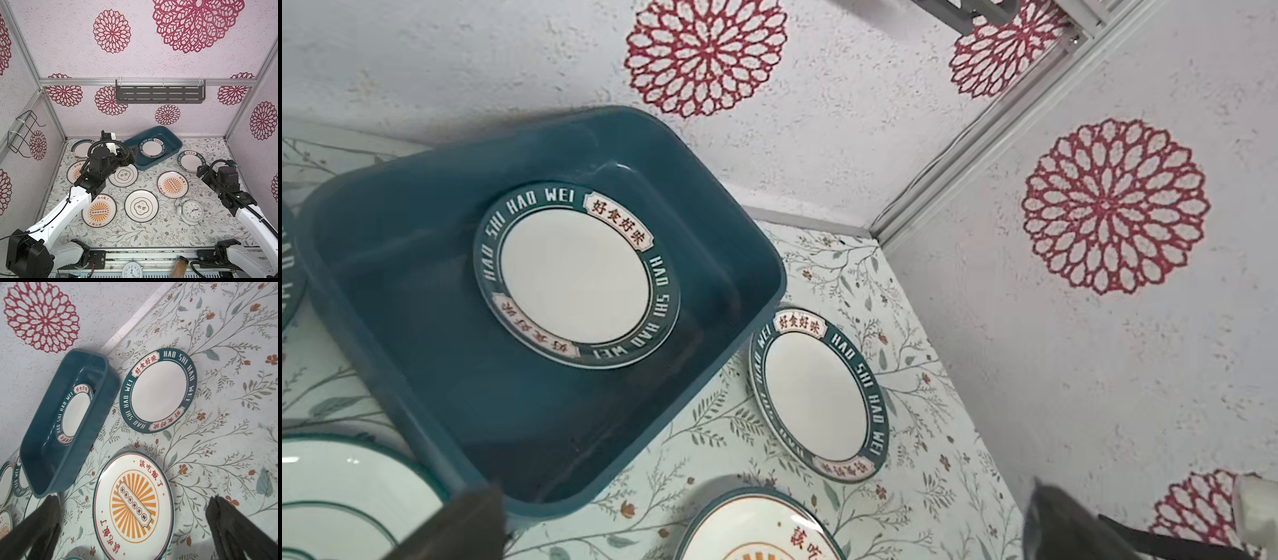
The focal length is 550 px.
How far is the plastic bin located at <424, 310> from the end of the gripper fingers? 388 millimetres
